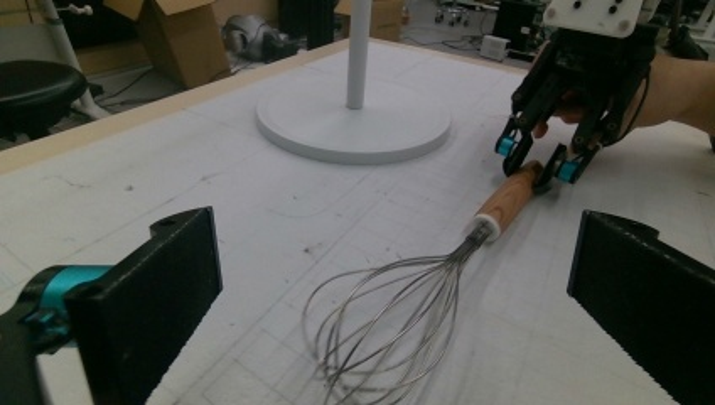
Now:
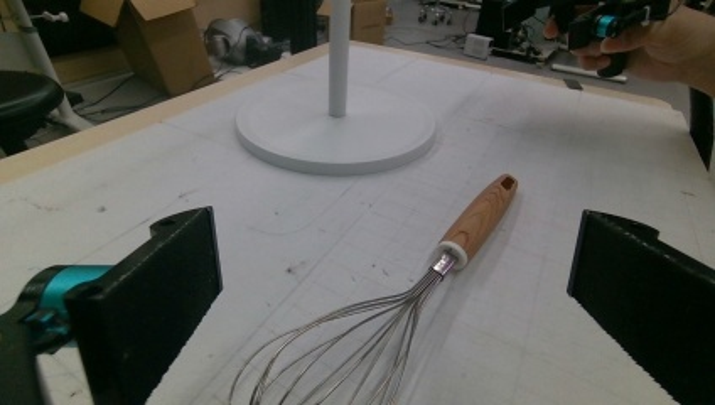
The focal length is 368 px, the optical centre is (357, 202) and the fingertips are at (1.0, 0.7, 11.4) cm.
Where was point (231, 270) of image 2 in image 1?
[251, 248]
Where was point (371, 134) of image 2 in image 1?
[388, 126]
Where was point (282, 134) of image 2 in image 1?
[300, 124]
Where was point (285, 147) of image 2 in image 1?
[304, 136]
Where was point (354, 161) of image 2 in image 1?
[371, 151]
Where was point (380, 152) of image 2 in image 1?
[396, 143]
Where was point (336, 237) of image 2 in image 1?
[352, 221]
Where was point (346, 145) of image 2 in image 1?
[363, 136]
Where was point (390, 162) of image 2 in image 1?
[406, 153]
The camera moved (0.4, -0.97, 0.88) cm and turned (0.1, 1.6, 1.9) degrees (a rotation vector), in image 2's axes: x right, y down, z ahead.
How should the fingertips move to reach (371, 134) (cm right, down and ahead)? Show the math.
Same point in image 1: (388, 126)
Lens distortion: small
Corrected for the turn = (388, 126) rotated by (-0.1, -1.6, -1.9) degrees = (375, 126)
Parallax in y = 126 − 134 = -8 px, too small to triangulate
Depth by eye ≈ 35.9 cm
Right of the camera = (x − centre x) × depth / focal length = (371 − 357) × 35.9 / 368 = 1.4 cm
Down from the camera = (y − centre y) × depth / focal length = (134 − 202) × 35.9 / 368 = -6.6 cm
From the fingertips = (right, down, depth) − fingertips = (1.4, -6.6, 35.9) − (1.0, 0.7, 11.4) = (0.4, -7.3, 24.5) cm
Between the fingers? no
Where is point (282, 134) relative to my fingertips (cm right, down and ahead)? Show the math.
Same point in image 1: (300, 124)
Lens distortion: small
Corrected for the turn = (300, 124) rotated by (-0.1, -1.6, -1.9) degrees = (287, 126)
Parallax in y = 126 − 134 = -8 px, too small to triangulate
Depth by eye ≈ 35.0 cm
Right of the camera = (x − centre x) × depth / focal length = (282 − 357) × 35.0 / 368 = -7.1 cm
Down from the camera = (y − centre y) × depth / focal length = (134 − 202) × 35.0 / 368 = -6.5 cm
From the fingertips = (right, down, depth) − fingertips = (-7.1, -6.5, 35.0) − (1.0, 0.7, 11.4) = (-8.1, -7.2, 23.6) cm
Between the fingers? no
